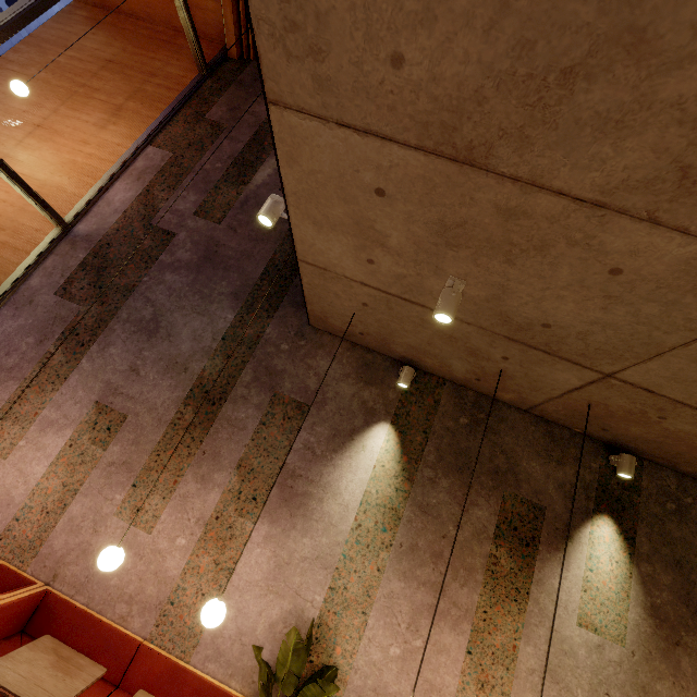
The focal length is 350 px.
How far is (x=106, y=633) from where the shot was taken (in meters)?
3.44

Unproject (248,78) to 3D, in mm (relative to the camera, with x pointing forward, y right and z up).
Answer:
(6703, -1917, 5184)

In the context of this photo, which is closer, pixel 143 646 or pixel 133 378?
pixel 143 646

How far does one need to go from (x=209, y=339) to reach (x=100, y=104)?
5.35 meters

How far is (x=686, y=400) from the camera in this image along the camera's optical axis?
2883mm

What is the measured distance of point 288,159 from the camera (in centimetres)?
233

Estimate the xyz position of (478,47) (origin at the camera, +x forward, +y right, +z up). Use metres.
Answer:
(1.40, 0.52, 1.21)

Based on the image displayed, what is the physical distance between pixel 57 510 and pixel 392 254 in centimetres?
458

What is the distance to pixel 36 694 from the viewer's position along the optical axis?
2.48m

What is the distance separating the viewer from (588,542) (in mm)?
3895

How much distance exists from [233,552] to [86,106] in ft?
26.0

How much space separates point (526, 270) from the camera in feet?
7.69

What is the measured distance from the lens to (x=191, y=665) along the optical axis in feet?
11.2

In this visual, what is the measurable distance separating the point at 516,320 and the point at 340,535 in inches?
115

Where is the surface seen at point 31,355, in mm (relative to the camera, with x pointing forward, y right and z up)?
(4570, -4163, -93)

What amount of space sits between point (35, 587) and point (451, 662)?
4.26 m

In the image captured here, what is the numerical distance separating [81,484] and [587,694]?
575 centimetres

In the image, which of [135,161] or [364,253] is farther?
[135,161]

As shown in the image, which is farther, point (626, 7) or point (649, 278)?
point (649, 278)

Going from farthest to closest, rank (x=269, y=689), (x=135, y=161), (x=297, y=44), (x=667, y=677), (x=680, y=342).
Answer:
1. (x=135, y=161)
2. (x=667, y=677)
3. (x=269, y=689)
4. (x=680, y=342)
5. (x=297, y=44)

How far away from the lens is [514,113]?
1.56 metres

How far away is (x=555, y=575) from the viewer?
12.4 feet

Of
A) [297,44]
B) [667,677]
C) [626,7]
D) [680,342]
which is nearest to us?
[626,7]
